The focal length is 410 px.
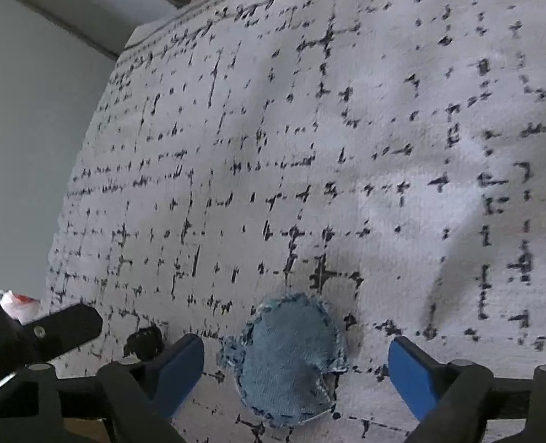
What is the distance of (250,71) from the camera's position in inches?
11.01

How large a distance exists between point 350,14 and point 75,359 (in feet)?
1.166

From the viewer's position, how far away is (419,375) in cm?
9.9

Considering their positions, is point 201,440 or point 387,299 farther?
point 201,440

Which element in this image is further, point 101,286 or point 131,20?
point 131,20

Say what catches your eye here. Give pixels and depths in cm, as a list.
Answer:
- bed cover (477, 129): 16.4 cm

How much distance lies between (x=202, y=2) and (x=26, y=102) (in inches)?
42.89

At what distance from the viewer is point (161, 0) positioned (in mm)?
1064

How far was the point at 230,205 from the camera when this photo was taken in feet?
0.842

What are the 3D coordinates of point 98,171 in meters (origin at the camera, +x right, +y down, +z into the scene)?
(-0.178, -0.052, 0.391)

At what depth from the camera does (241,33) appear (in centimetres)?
30.2

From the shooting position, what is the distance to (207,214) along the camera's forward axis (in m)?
0.269

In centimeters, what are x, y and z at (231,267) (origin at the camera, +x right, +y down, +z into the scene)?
(-2.4, 2.7, 24.0)

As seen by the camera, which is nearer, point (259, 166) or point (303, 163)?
point (303, 163)

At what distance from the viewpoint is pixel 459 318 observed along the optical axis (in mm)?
146

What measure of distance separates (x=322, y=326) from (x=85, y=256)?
0.900 ft

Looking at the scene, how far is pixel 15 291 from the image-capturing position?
1.151 m

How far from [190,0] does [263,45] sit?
30.6cm
